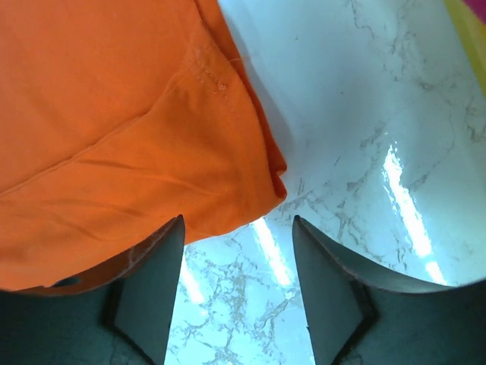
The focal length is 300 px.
Along the tool axis, the orange cloth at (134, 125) sits beyond the tool tip by 0.083 m.
The TCP must translate sideways to align with the orange cloth, by 0.072 m to the left.
